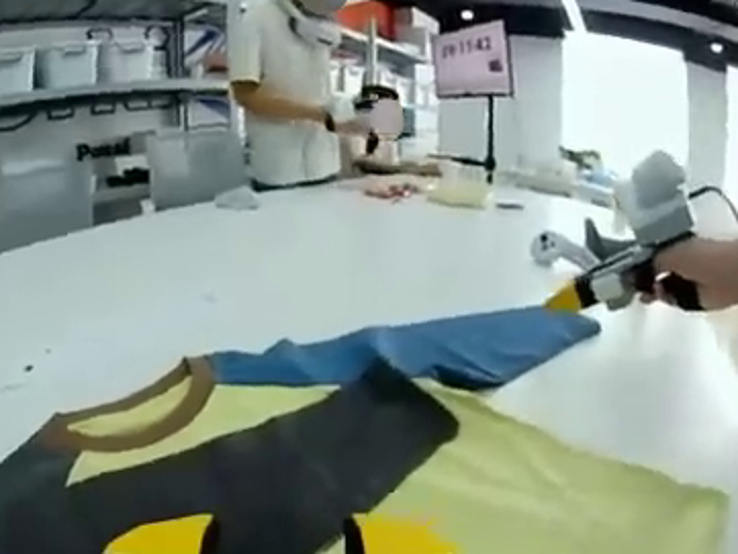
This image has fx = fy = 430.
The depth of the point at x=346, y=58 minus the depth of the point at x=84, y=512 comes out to 3.43 metres.
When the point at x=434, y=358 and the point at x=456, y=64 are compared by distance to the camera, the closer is the point at x=434, y=358.
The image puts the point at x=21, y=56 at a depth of 1.30 metres.
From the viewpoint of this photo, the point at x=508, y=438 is 0.28 metres away.
